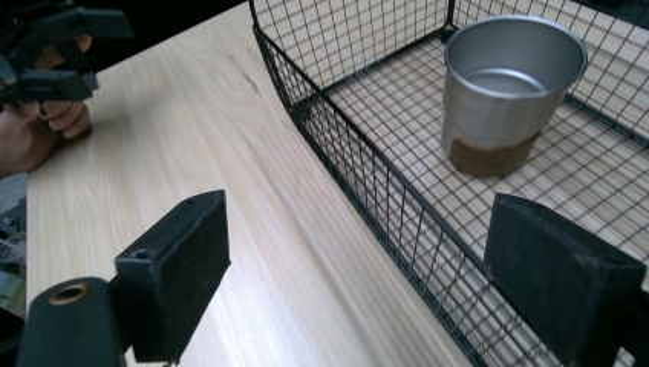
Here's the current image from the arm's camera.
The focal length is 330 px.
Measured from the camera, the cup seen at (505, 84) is 0.24 m away.
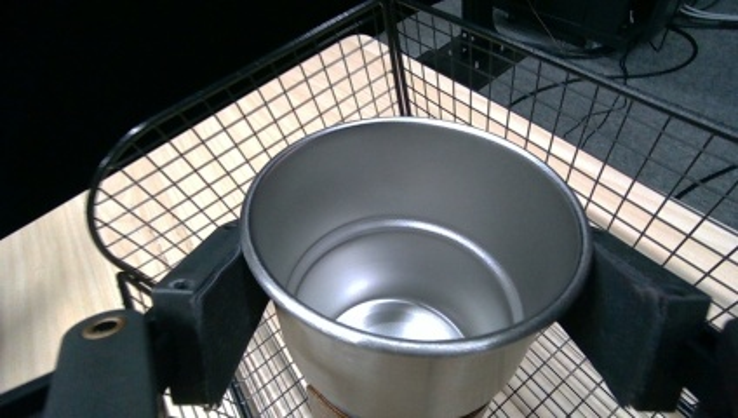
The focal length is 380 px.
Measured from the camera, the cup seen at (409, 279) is 0.14 m away.
